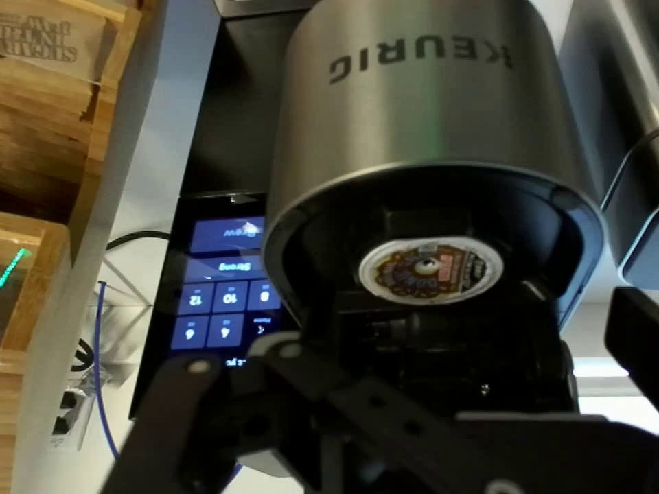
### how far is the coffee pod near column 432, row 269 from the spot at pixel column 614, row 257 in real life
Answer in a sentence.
The distance of the spot at pixel column 614, row 257 from the coffee pod near column 432, row 269 is about 0.221 m.

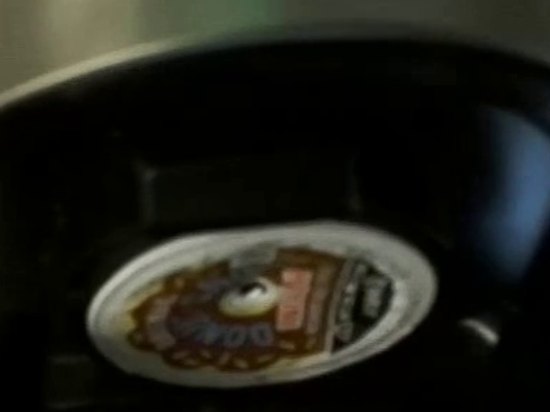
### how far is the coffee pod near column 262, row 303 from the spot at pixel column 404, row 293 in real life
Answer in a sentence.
The distance of the spot at pixel column 404, row 293 from the coffee pod near column 262, row 303 is about 0.021 m.

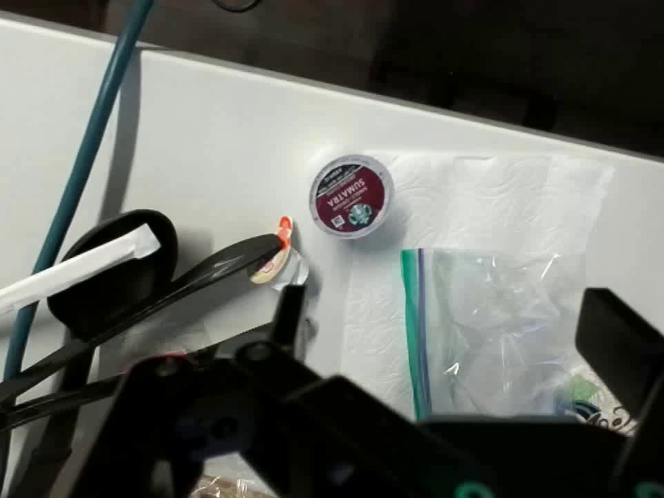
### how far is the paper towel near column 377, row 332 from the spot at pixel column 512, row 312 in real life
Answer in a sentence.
The distance of the spot at pixel column 512, row 312 from the paper towel near column 377, row 332 is about 0.110 m.

